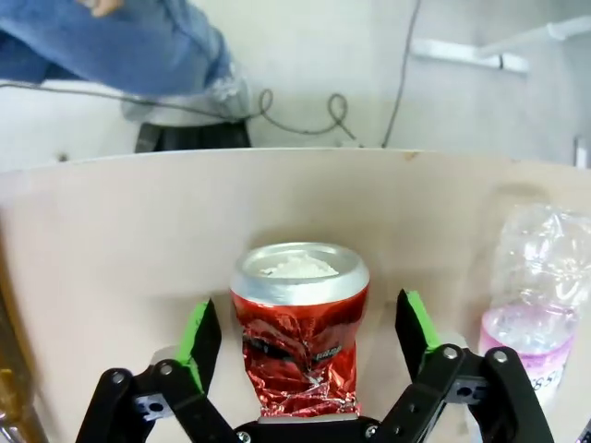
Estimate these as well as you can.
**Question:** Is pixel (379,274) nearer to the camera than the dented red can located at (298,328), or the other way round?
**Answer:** the dented red can located at (298,328)

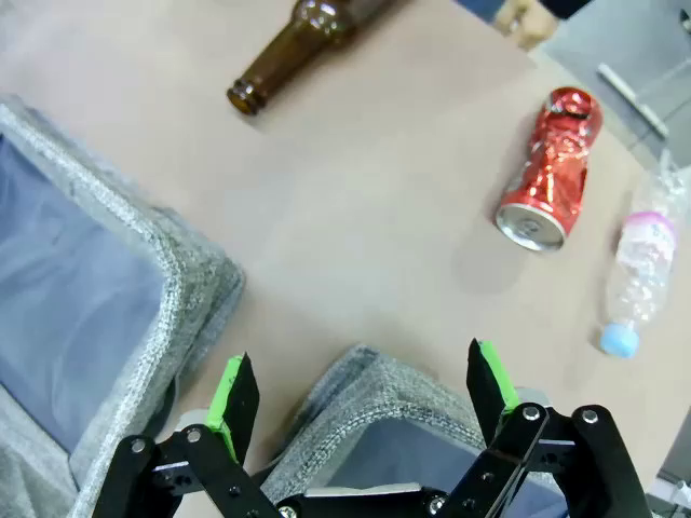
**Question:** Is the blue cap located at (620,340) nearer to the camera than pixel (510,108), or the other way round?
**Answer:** the blue cap located at (620,340)

